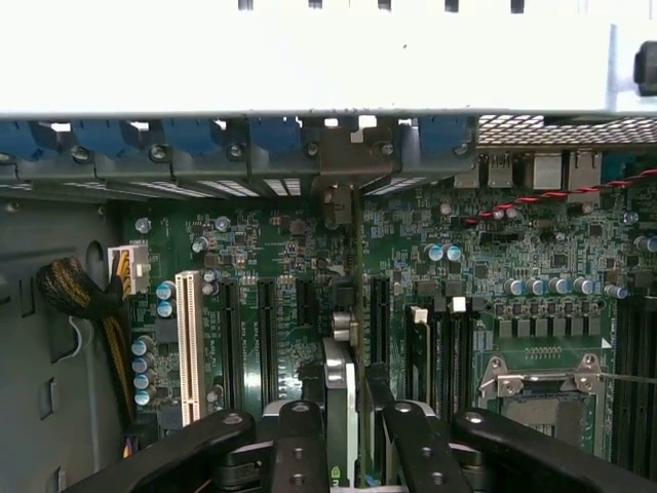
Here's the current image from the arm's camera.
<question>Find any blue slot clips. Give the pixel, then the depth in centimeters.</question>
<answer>column 277, row 138, 9.7 cm</answer>
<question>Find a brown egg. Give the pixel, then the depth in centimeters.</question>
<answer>This photo doesn't show any brown egg.</answer>
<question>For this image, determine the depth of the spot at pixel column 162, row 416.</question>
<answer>It's 21.8 cm away.</answer>
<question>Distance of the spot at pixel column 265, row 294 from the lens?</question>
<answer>21.8 cm or so.</answer>
